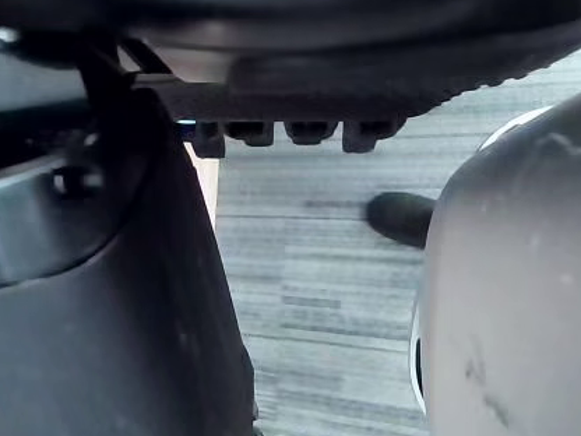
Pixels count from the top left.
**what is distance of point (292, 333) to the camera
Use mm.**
583 mm

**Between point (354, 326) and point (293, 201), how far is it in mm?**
185 mm

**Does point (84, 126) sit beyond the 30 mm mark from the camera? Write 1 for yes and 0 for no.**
1

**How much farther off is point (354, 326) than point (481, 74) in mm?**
496 mm

